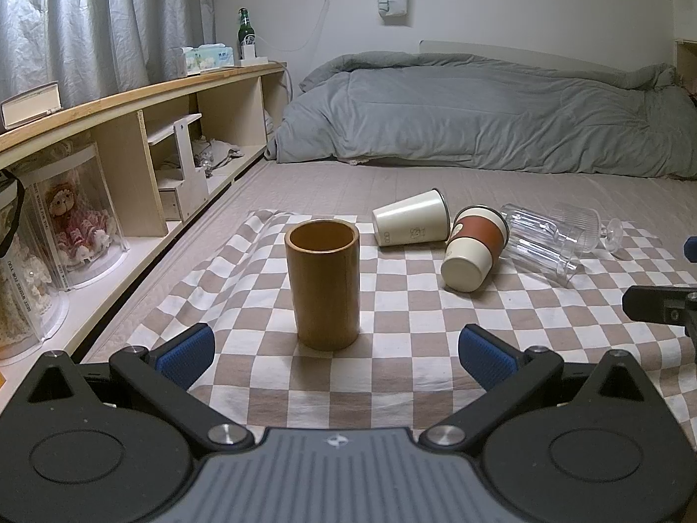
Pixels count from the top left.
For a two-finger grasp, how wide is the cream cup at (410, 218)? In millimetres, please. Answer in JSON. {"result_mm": 68}
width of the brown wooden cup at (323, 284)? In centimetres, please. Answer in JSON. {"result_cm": 6.7}
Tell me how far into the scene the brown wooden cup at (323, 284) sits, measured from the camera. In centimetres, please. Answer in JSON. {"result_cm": 33.8}
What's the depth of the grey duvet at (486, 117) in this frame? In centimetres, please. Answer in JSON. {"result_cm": 111.6}
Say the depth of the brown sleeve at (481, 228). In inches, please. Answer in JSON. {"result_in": 18.1}
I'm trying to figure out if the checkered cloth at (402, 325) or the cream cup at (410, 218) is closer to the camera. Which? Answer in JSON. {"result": "checkered cloth"}
